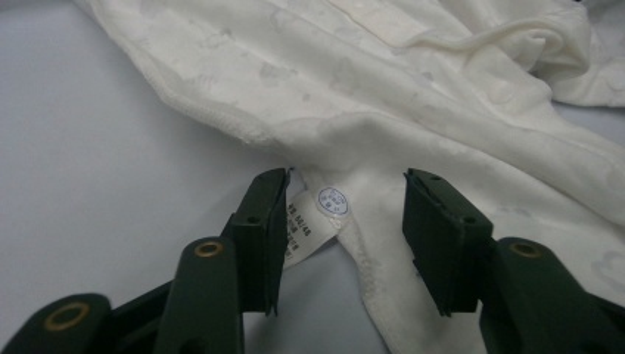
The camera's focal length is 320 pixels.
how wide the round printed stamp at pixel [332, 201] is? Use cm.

The true width of the round printed stamp at pixel [332, 201] is 1.0 centimeters.

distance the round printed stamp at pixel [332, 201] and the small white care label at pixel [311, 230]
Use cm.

The distance separating the round printed stamp at pixel [332, 201] and the small white care label at pixel [311, 230] is roughly 1.1 centimeters.

